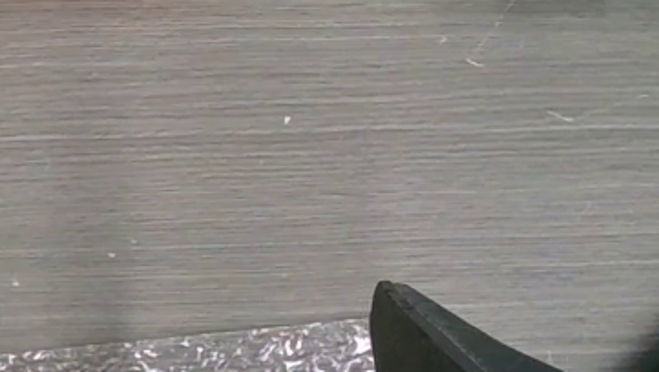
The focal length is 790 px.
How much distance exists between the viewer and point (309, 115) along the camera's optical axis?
0.378 meters

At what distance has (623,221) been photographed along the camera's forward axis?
39.6 cm

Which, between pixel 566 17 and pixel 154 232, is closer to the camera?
pixel 154 232

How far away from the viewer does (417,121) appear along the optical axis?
0.388 metres

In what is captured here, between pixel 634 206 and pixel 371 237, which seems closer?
pixel 371 237

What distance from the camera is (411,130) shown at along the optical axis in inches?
15.21

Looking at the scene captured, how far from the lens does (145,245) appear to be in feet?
1.149

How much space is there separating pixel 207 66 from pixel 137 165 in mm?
58

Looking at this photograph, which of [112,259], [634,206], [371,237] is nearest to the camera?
[112,259]

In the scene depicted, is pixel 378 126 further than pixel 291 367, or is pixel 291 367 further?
pixel 378 126

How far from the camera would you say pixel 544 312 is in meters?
0.379

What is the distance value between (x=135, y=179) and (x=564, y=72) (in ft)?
0.700

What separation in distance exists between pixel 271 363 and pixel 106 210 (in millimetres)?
101

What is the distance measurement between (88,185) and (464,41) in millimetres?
194

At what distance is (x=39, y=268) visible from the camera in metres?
0.339

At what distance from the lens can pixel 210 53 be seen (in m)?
0.376

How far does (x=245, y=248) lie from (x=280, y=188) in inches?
1.28

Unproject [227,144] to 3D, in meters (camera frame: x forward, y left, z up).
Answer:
(0.368, 0.049, 0.019)

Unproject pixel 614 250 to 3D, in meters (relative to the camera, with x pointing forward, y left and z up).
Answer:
(0.392, -0.129, -0.030)

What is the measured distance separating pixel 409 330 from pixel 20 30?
29.9 cm

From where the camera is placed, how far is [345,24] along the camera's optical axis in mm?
392

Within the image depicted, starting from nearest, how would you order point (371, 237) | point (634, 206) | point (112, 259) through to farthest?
1. point (112, 259)
2. point (371, 237)
3. point (634, 206)

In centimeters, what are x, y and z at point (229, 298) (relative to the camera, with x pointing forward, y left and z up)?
(35.2, 4.6, -5.1)
